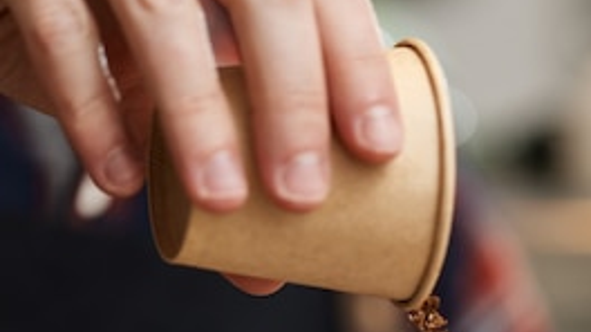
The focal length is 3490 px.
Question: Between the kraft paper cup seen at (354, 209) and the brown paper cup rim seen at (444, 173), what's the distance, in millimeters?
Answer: about 24 millimeters

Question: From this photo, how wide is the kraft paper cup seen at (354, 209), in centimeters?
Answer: about 5.8 centimeters

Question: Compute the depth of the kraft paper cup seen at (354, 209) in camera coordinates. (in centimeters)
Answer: about 81.1 centimeters

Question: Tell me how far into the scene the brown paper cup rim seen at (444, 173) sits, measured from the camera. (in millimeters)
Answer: about 819 millimeters

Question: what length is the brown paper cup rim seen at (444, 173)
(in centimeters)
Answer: about 6.0 centimeters

